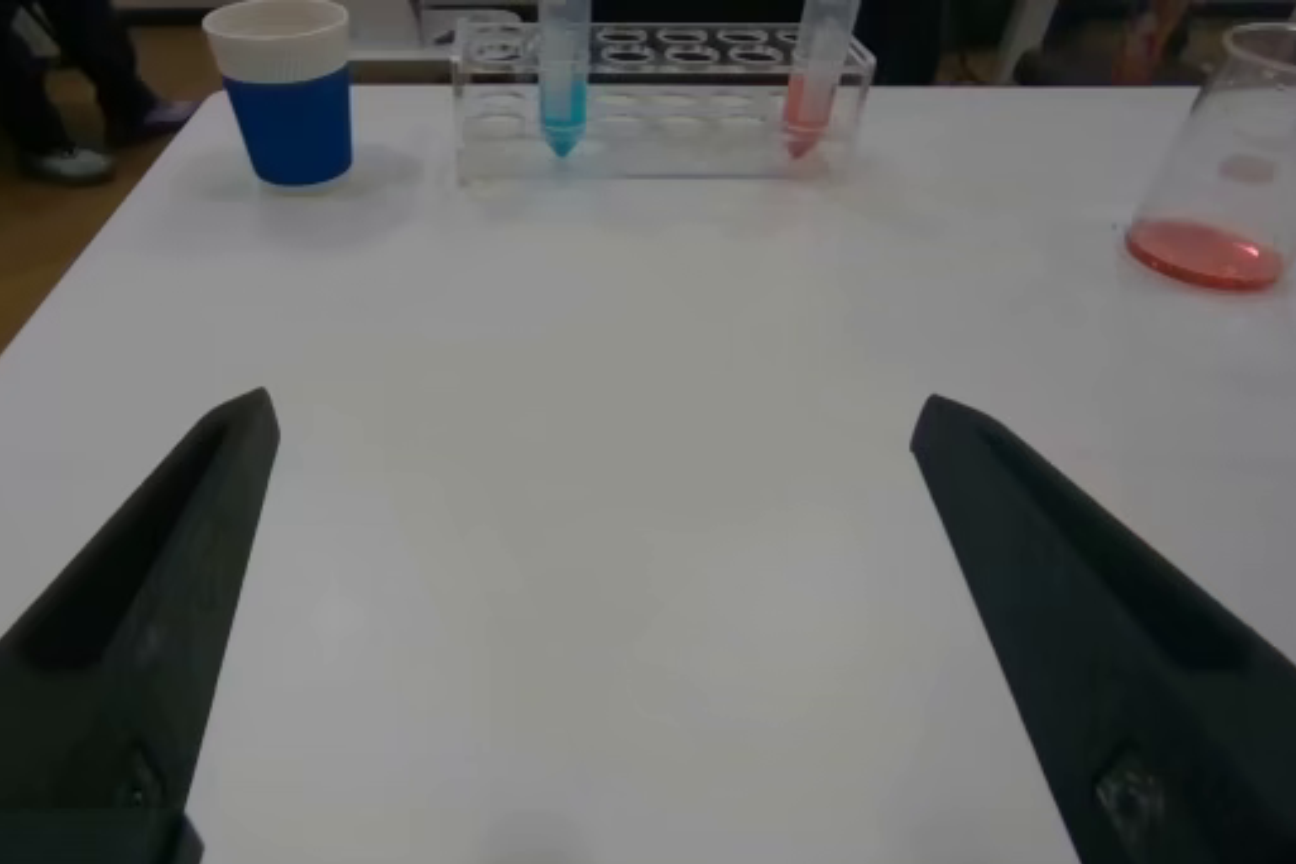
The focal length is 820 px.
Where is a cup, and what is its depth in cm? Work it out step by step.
Pixel: (279, 39)
Opposite edges: (228, 96), (347, 92)
Size in pixels = √((347 − 228)² + (96 − 92)²) = 119 px
Real size ≈ 6.4 cm
Distance from the camera = focal length × real size / size in pixels = 820 × 6.4 / 119 = 44.1 cm
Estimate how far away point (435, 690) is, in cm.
24.4
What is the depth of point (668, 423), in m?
0.333
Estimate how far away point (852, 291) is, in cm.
40.8
